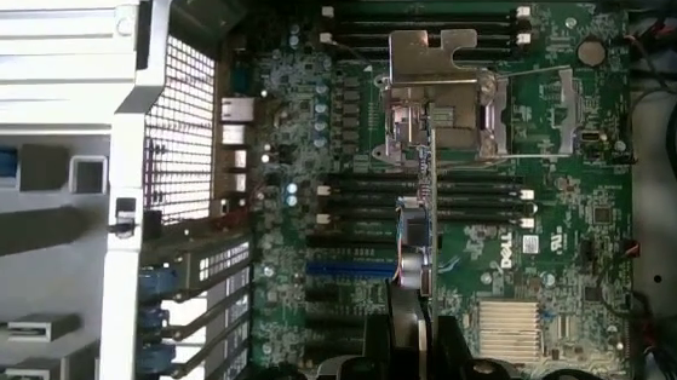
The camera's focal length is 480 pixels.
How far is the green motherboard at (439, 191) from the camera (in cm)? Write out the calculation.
True span ≈ 28.8 cm
Opposite edges: (250, 190), (630, 193)
Span in pixels = √((630 − 250)² + (193 − 190)²) = 380 px
Distance from the camera = focal length × true span ÷ span in pixels = 480 × 28.8 ÷ 380 = 36.4 cm
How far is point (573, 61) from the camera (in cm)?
36.3
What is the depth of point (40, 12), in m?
0.417
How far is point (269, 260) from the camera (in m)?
0.368
